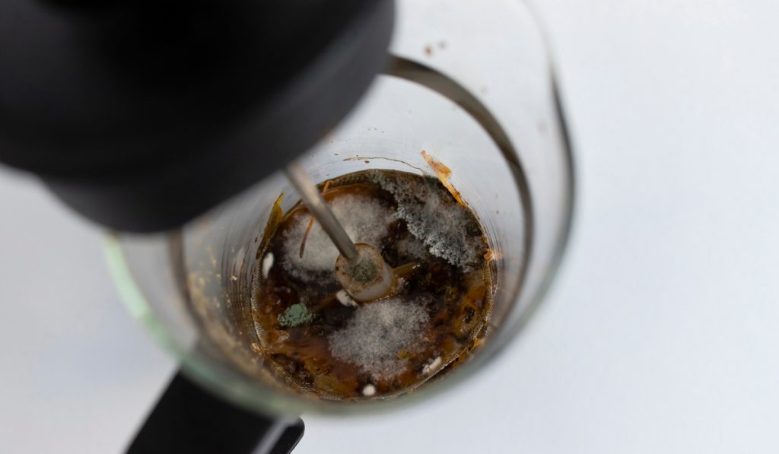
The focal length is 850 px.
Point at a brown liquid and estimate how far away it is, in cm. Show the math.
Position in the image: (381, 326)
Edges: (264, 357), (477, 223)
Apparent size = √((477 − 264)² + (357 − 223)²) = 252 px
Actual size ≈ 8.8 cm
Distance from the camera = focal length × actual size ÷ apparent size = 850 × 8.8 ÷ 252 = 29.7 cm
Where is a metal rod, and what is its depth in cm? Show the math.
Position in the image: (321, 211)
Edges: (289, 164), (355, 261)
Apparent size = √((355 − 289)² + (261 − 164)²) = 117 px
Actual size ≈ 3.4 cm
Distance from the camera = focal length × actual size ÷ apparent size = 850 × 3.4 ÷ 117 = 24.7 cm
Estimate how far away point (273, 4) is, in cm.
17.7
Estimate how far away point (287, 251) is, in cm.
30.8
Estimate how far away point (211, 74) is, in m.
0.17
